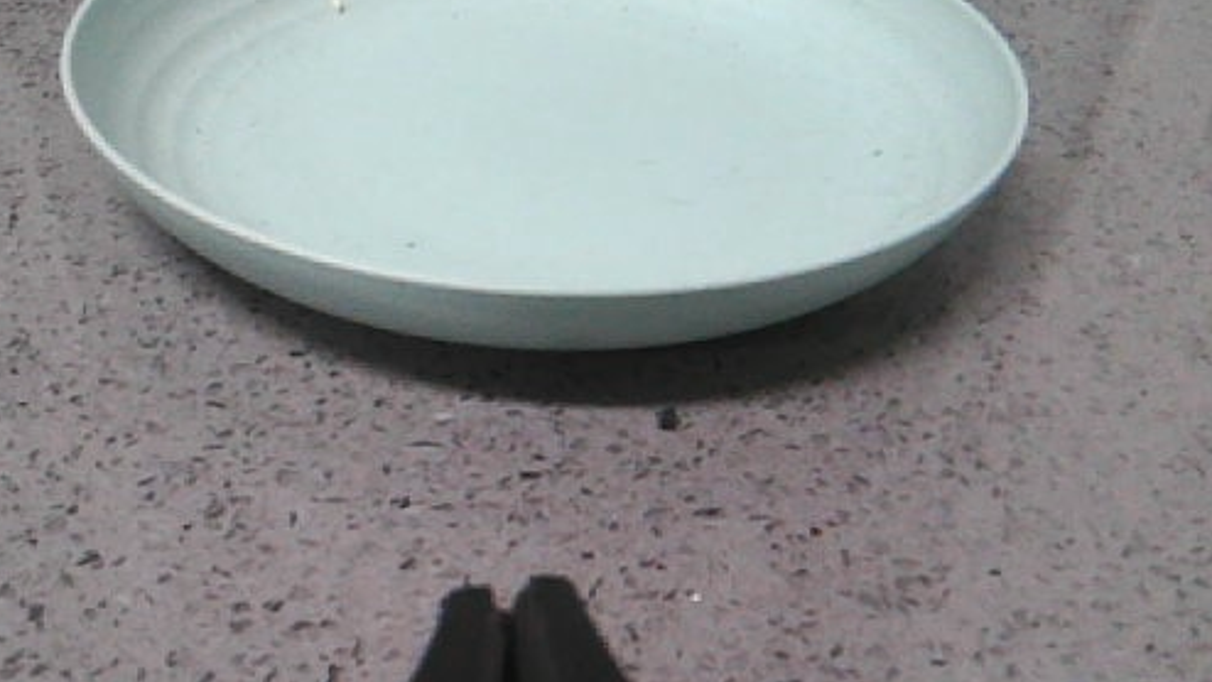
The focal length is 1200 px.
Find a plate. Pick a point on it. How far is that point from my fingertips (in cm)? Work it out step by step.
Where the fingertips would meet: at (526, 673), depth: about 11.7 cm
Plate: at (518, 114), depth: about 28.1 cm
Ahead = object depth - fingertip depth = 28.1 - 11.7 = 16.4 cm
Right of the fingertips: about -0.1 cm
Down from the fingertips: about -8.6 cm
Total distance = sqrt(ahead^2 + right^2 + down^2) = sqrt(16.4^2 + (-0.1)^2 + (-8.6)^2) = 18.5 cm
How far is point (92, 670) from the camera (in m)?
0.16
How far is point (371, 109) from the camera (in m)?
0.28
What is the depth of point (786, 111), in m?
0.28
